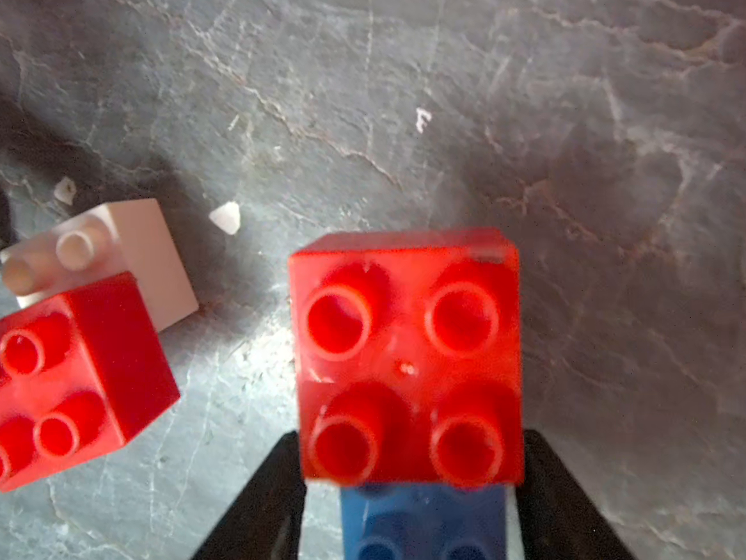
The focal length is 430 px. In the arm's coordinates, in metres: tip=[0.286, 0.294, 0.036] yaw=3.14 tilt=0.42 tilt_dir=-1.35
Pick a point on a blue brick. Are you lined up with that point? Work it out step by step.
Blue brick: pixel (421, 534)
Where the gripper would land: (406, 462)
Error right in the image ~ 0.005 m
Error up in the image ~ -0.002 m
Image right, in the arm's axes = (cos(yaw), sin(yaw)) = (cos(3.14), sin(3.14)) = (-1.000, 0.002)
Image up, in the arm's axes = (-sin(yaw), cos(yaw)) = (-0.002, -1.000)
Move = error right * image right + error up * image up = 0.005 * (-1.000, 0.002) + (-0.002) * (-0.002, -1.000) = (-0.005, 0.002) m
Target = tip + move = (0.286, 0.294) + (-0.005, 0.002) = (0.281, 0.296) m
Distance to move = sqrt((-0.005)**2 + 0.002**2) = 0.005 m
Lined up (within 0.02 m)? 0.005 < 0.02, so yes
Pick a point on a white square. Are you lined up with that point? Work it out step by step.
White square: pixel (110, 240)
Where the gripper would land: (406, 462)
Error right in the image ~ -0.071 m
Error up in the image ~ 0.044 m
Image right, in the arm's axes = (cos(yaw), sin(yaw)) = (cos(3.14), sin(3.14)) = (-1.000, 0.002)
Image up, in the arm's axes = (-sin(yaw), cos(yaw)) = (-0.002, -1.000)
Move = error right * image right + error up * image up = -0.071 * (-1.000, 0.002) + 0.044 * (-0.002, -1.000) = (0.071, -0.044) m
Target = tip + move = (0.286, 0.294) + (0.071, -0.044) = (0.357, 0.250) m
Distance to move = sqrt(0.071**2 + (-0.044)**2) = 0.084 m
Lined up (within 0.02 m)? 0.084 >= 0.02, so no
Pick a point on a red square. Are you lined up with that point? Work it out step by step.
Red square: pixel (405, 304)
Where the gripper would land: (406, 462)
Error right in the image ~ 0.003 m
Error up in the image ~ 0.041 m
Image right, in the arm's axes = (cos(yaw), sin(yaw)) = (cos(3.14), sin(3.14)) = (-1.000, 0.002)
Image up, in the arm's axes = (-sin(yaw), cos(yaw)) = (-0.002, -1.000)
Move = error right * image right + error up * image up = 0.003 * (-1.000, 0.002) + 0.041 * (-0.002, -1.000) = (-0.003, -0.041) m
Target = tip + move = (0.286, 0.294) + (-0.003, -0.041) = (0.283, 0.253) m
Distance to move = sqrt((-0.003)**2 + (-0.041)**2) = 0.041 m
Lined up (within 0.02 m)? 0.041 >= 0.02, so no
